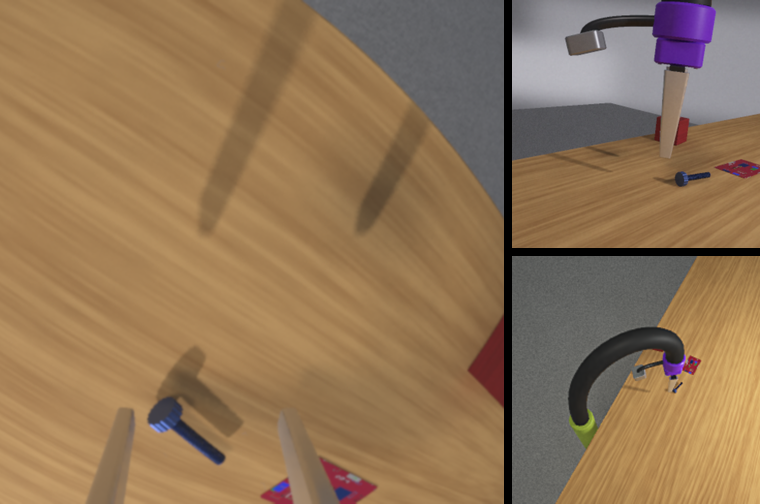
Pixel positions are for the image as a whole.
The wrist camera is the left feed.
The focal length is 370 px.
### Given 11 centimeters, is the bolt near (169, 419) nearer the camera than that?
nope

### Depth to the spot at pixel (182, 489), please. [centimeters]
21.1 centimeters

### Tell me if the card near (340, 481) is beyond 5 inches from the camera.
yep

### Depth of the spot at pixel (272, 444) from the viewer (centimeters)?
20.7 centimeters

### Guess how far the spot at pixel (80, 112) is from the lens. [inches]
5.3 inches

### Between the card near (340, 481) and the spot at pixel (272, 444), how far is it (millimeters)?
78 millimeters

